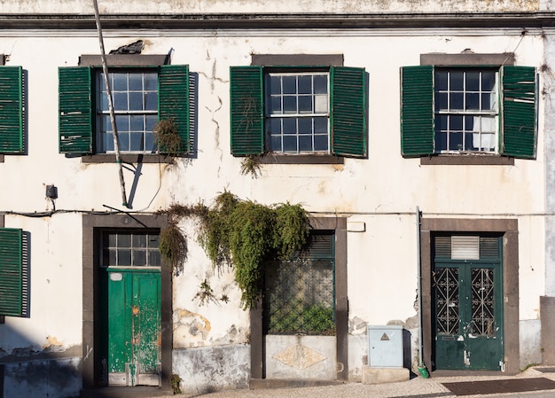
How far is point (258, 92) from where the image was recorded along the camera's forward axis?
933 centimetres

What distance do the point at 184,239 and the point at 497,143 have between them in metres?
5.54

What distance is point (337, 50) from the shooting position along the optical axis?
9.44m

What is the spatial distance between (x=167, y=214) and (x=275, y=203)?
6.01ft

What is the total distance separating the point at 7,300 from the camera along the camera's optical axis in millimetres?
9375

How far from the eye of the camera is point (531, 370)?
29.8 ft

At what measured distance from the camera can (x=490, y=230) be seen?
30.4 feet

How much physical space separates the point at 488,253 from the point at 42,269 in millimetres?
7548

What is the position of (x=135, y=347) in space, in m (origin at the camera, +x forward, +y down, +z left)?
(9.57, 2.55, 2.44)

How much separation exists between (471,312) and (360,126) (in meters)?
3.66

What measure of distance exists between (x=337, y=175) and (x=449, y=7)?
11.1ft

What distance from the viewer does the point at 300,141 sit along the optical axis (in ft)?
31.4

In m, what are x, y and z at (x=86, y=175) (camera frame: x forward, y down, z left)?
(9.46, -0.39, 3.24)

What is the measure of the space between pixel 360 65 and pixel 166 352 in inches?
229

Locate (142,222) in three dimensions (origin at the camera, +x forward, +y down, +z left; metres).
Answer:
(9.43, 0.40, 2.28)

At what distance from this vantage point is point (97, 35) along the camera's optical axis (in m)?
9.49

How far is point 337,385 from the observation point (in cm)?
916

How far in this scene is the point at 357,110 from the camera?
9320 millimetres
